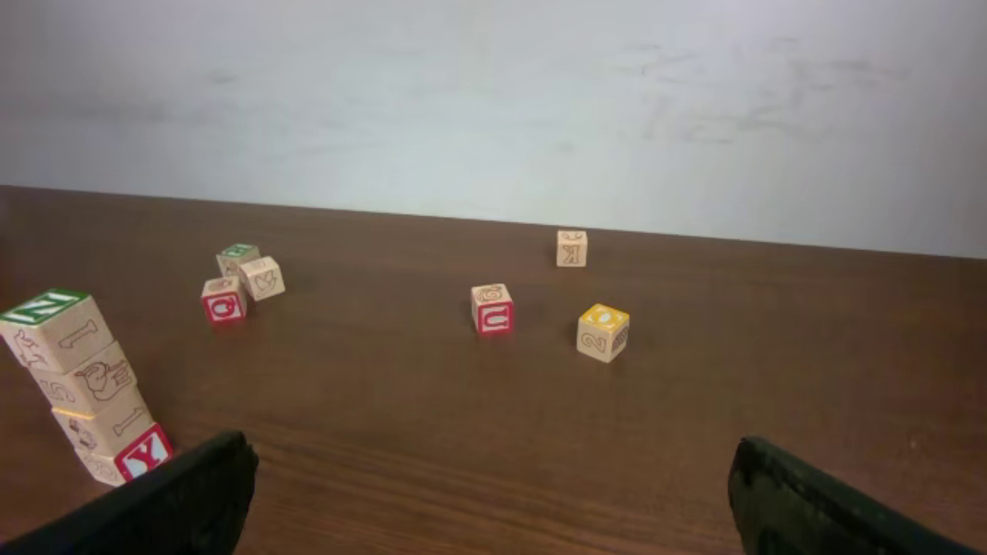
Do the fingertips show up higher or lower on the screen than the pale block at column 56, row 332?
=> The fingertips are lower in the photo.
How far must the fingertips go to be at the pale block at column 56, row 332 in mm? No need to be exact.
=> 260 mm away.
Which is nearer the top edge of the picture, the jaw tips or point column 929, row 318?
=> Point column 929, row 318 is nearer the top of the picture than the jaw tips.
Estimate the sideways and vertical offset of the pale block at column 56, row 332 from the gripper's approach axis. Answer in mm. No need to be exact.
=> It's 214 mm to the left and 55 mm down in the gripper's frame.
